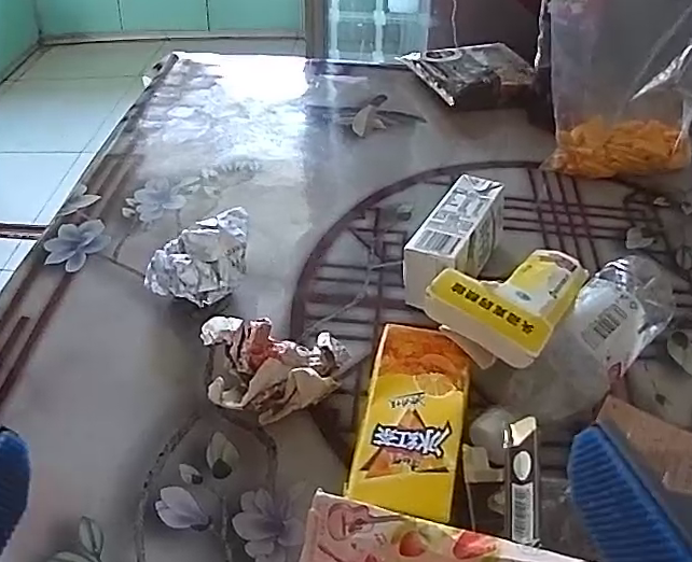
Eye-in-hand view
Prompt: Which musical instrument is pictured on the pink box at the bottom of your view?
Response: A guitar

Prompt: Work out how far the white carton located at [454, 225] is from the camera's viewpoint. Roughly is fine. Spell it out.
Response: four hundred seventy-seven millimetres

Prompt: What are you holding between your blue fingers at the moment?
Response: Nothing

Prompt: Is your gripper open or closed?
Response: Open

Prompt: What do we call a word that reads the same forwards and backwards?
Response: It is called a palindrome.

